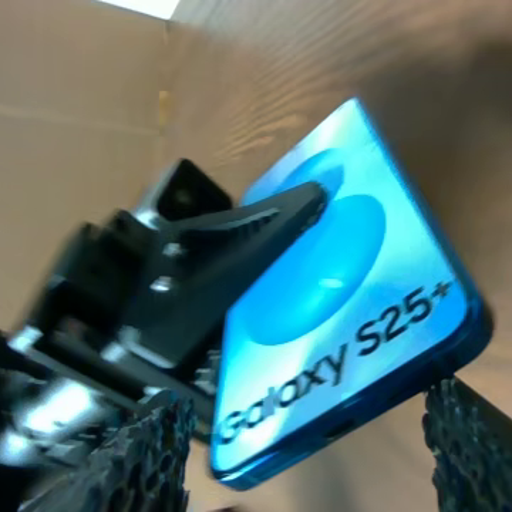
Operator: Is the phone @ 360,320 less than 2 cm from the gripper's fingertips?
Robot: no
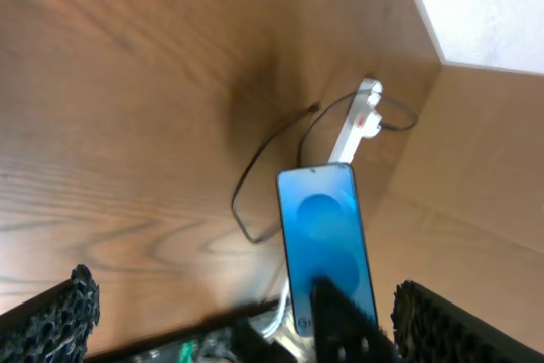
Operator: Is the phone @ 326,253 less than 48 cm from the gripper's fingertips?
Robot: yes
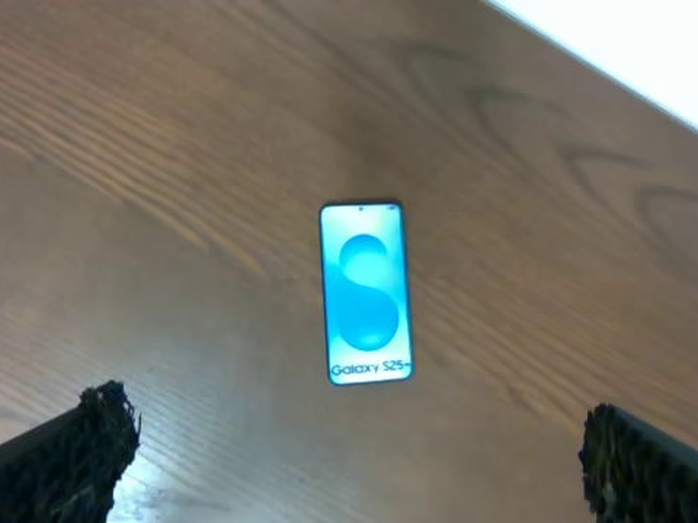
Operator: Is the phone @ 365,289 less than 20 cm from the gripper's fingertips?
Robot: no
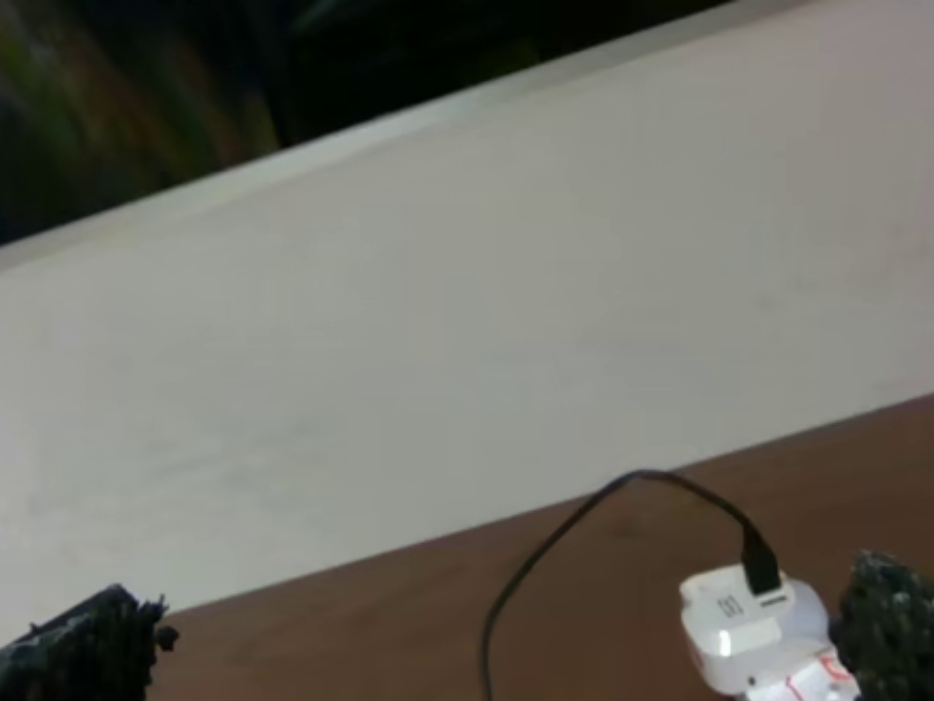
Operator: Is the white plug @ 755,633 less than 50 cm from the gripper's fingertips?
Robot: yes
